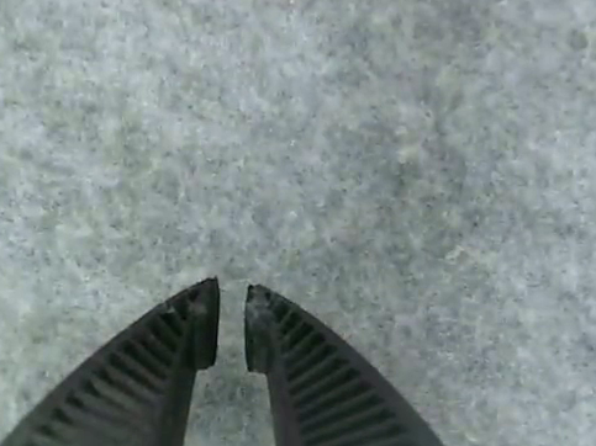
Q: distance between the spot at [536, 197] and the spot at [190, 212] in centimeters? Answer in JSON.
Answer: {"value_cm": 9.4}
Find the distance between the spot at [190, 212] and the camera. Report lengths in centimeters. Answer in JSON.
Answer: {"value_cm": 13.8}
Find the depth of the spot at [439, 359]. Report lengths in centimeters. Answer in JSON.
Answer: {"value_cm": 14.9}
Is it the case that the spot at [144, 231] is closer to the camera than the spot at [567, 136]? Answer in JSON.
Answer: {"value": true}
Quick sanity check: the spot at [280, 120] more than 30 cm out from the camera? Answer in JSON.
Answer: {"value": false}
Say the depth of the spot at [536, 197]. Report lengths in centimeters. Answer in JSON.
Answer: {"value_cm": 15.7}
